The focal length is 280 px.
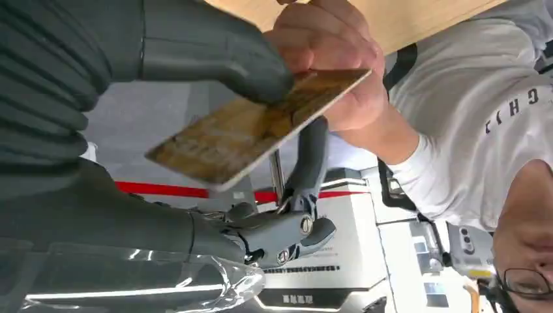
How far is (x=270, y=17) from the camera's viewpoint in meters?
0.38

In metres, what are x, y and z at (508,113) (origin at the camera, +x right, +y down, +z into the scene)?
(0.440, -0.085, 0.529)

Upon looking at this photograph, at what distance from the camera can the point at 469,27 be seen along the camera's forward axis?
629mm

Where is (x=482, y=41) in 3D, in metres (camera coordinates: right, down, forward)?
(0.452, -0.258, 0.615)

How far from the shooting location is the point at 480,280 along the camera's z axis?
1360 mm

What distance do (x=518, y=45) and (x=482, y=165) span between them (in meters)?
0.29

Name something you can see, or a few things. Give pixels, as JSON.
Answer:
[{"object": "brownish card", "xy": [254, 130]}]

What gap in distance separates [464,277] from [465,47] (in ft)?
4.21

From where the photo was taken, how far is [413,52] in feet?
2.16

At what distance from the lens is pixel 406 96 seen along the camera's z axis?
2.265ft

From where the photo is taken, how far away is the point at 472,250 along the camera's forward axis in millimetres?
1399

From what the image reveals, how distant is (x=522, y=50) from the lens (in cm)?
60.6

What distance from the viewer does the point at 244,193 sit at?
1.17 metres
